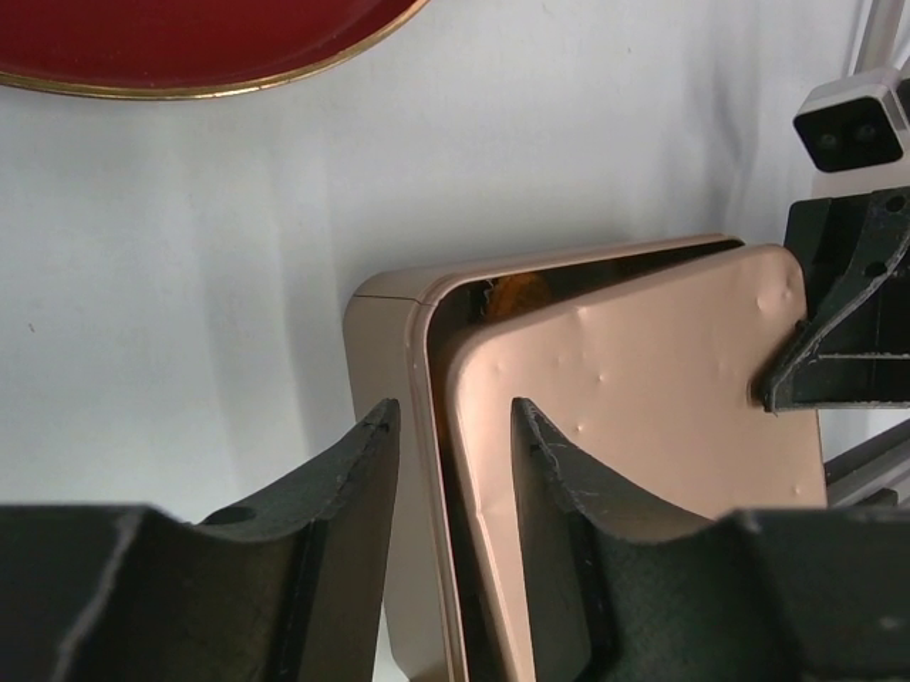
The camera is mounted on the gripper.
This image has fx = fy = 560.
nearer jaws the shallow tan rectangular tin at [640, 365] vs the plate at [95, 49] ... the shallow tan rectangular tin
